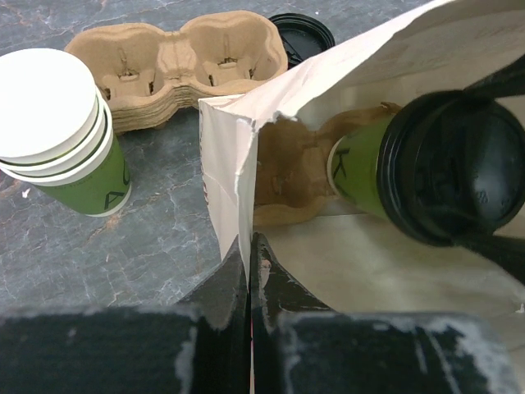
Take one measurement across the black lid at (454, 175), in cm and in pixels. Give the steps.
Real size: about 7.7 cm
Opposite edges: (454, 91), (454, 237)
Size in the image = 237 - 91 = 146 px
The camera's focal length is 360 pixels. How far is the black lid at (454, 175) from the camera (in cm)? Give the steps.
Distance = focal length * real size / size in the image = 360 * 7.7 / 146 = 19.0 cm
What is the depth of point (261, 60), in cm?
36.9
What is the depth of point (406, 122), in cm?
18.7
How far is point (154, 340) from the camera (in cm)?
3.2
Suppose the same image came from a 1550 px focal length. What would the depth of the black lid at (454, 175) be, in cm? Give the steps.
Distance = focal length * real size / size in the image = 1550 * 7.7 / 146 = 81.7 cm
